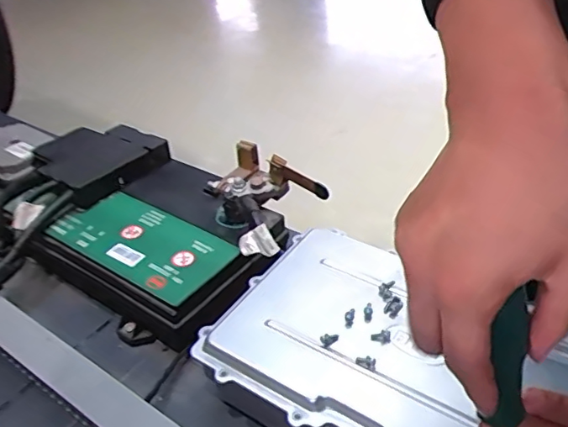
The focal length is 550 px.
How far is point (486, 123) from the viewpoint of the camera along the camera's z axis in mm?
239

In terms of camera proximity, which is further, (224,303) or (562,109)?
(224,303)

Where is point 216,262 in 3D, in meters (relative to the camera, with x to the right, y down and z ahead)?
(-0.071, 0.051, 0.573)

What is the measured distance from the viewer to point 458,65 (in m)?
0.253

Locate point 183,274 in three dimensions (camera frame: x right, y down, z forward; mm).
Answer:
(-103, 62, 560)

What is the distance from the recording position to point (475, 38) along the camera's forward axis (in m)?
0.241

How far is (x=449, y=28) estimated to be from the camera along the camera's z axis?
0.255 meters

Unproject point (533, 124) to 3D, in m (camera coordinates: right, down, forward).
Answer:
(0.103, -0.037, 0.227)

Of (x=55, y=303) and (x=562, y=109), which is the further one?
(x=55, y=303)

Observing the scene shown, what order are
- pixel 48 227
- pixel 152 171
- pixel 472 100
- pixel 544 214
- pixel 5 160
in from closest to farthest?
pixel 544 214 < pixel 472 100 < pixel 48 227 < pixel 152 171 < pixel 5 160

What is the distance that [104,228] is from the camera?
62.5 centimetres

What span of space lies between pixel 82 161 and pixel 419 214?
0.511 metres

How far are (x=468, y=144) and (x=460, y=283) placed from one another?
0.063m

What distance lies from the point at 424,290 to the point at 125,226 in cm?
45.1

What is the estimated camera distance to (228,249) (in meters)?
0.588

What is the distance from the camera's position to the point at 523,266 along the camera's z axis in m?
0.224

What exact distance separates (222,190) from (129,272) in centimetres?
15.1

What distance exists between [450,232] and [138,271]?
39.8 cm

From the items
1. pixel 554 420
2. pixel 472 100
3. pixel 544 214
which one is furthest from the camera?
pixel 554 420

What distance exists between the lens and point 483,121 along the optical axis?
0.787ft

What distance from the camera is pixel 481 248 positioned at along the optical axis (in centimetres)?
22.8

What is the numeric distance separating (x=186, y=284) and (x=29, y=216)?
0.734 ft

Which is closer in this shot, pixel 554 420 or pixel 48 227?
pixel 554 420
